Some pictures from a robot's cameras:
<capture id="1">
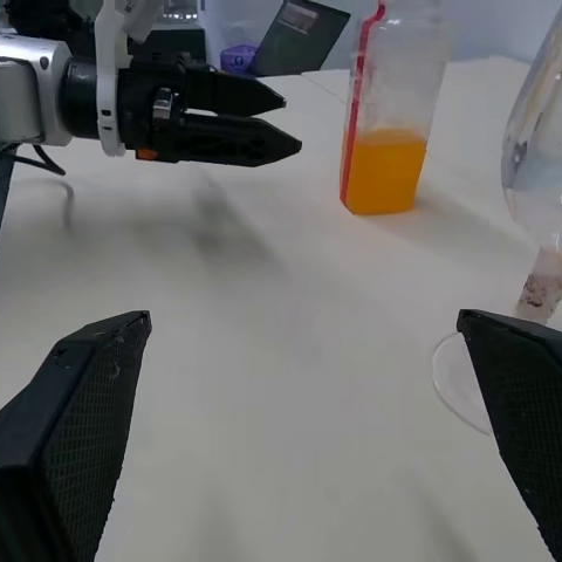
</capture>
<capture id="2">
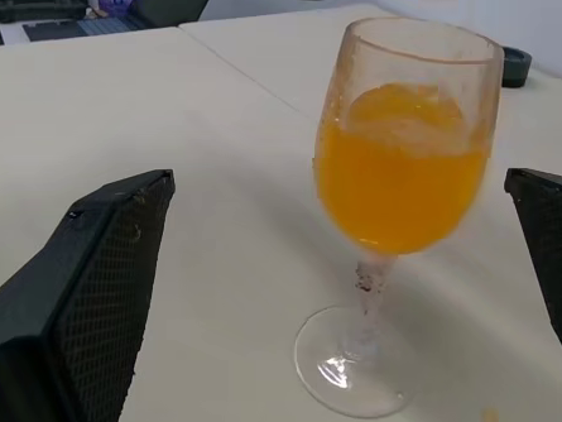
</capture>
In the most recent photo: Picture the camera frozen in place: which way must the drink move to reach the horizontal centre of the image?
left
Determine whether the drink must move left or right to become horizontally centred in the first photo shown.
left
